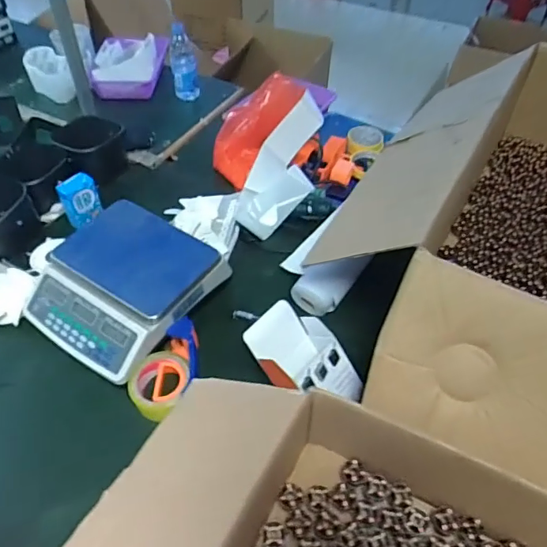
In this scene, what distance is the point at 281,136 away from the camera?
1.10 m

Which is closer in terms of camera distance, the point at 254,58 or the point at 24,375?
the point at 24,375

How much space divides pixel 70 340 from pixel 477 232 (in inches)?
29.81

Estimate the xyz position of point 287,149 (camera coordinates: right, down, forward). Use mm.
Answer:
(32, -284, 1111)

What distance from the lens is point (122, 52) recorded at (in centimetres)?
144.2

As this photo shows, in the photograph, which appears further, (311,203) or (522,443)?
(311,203)

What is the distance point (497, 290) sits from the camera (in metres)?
0.54

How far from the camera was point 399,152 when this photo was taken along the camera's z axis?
0.92 meters

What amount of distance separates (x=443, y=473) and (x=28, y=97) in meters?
1.49

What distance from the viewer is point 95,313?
804 millimetres

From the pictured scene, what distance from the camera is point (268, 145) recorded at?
109.2 centimetres

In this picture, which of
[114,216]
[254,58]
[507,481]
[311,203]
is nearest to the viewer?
[507,481]

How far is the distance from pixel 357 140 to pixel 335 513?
89.7 centimetres

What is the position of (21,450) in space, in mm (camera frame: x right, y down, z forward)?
(-382, 269, 733)

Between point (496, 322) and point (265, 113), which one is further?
point (265, 113)

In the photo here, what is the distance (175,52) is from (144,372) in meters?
0.92

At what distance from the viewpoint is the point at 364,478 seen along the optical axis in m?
0.58

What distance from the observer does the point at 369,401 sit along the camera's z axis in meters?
0.64

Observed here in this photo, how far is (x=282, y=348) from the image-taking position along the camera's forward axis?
0.73 m

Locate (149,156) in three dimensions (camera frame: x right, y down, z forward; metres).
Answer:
(-0.308, -0.290, 1.201)

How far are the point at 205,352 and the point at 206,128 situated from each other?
0.65m

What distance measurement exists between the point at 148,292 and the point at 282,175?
1.345 ft

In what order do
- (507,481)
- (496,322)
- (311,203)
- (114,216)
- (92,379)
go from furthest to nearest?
(311,203), (114,216), (92,379), (496,322), (507,481)
